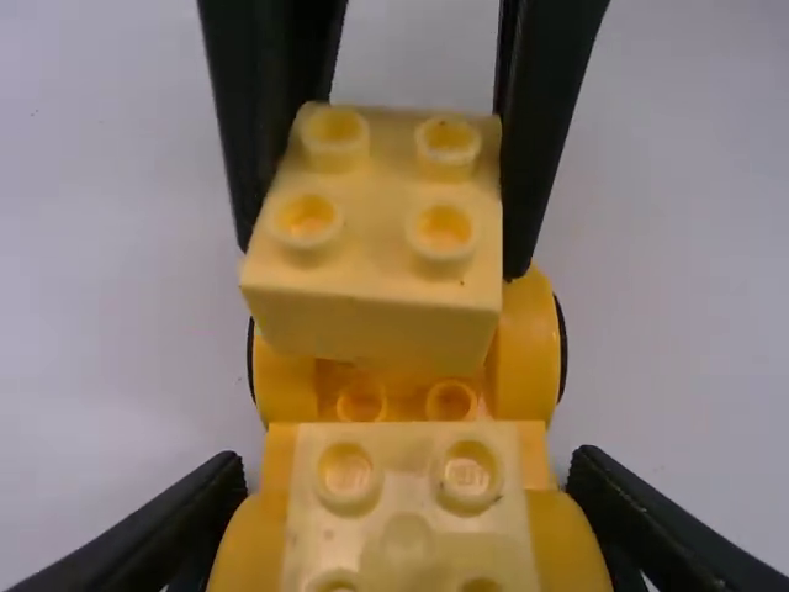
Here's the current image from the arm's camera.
### If I nudge the wheels at (531, 350) away from the loose block at (375, 270), which way does it travel in the photo, right or left?
Options: left | right
right

### If the robot grabbed at the view's centre and missed the wheels at (531, 350), on which side of the wheels at (531, 350) did that attempt land, left or right?
Options: left | right
left

